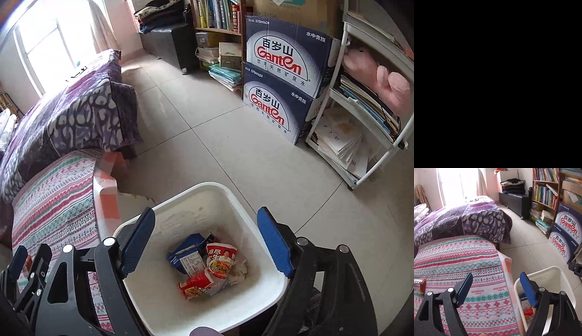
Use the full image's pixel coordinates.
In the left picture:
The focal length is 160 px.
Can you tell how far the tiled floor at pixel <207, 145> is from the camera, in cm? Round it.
65
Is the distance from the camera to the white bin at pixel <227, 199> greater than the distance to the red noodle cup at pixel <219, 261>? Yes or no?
No
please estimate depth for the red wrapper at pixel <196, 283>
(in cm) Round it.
31
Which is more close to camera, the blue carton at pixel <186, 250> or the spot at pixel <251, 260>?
spot at pixel <251, 260>
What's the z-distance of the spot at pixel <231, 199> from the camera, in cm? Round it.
24
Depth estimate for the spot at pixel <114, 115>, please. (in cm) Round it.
42
